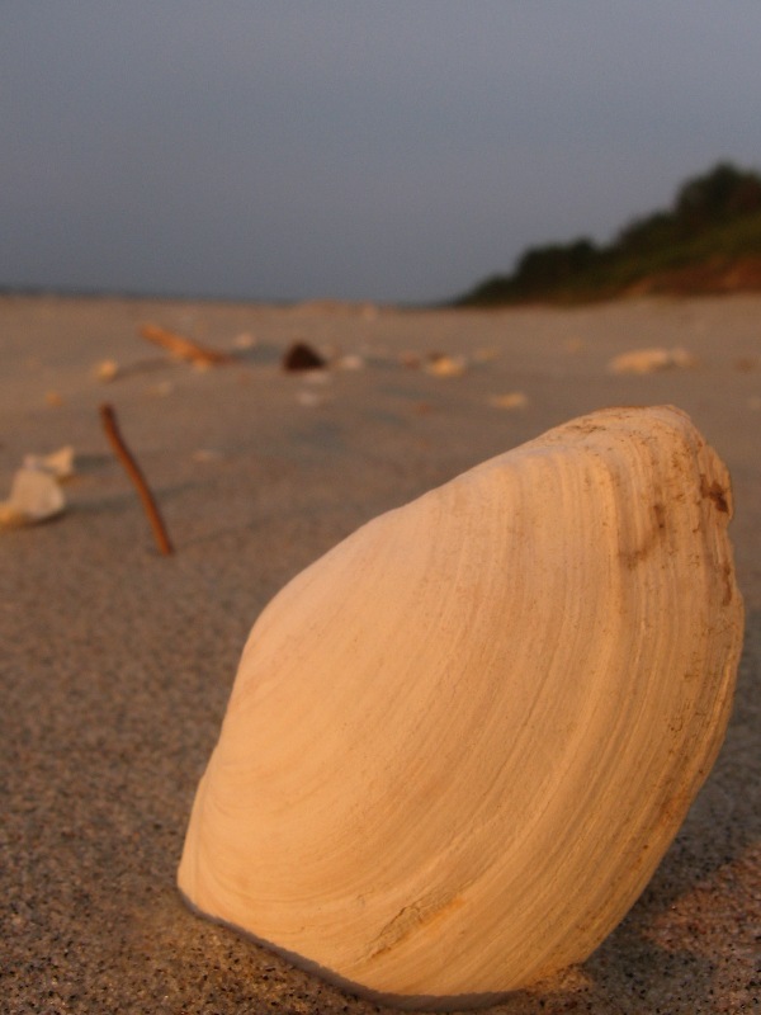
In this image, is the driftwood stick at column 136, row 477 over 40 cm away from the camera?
yes

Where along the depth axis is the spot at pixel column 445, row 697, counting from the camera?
About 34.2 cm from the camera.

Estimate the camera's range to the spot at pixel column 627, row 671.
Its depth is about 34.2 cm.

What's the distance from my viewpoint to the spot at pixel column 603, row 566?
That's 34.6 cm.

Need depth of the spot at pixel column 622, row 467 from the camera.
The spot at pixel column 622, row 467 sits about 35.2 cm away.

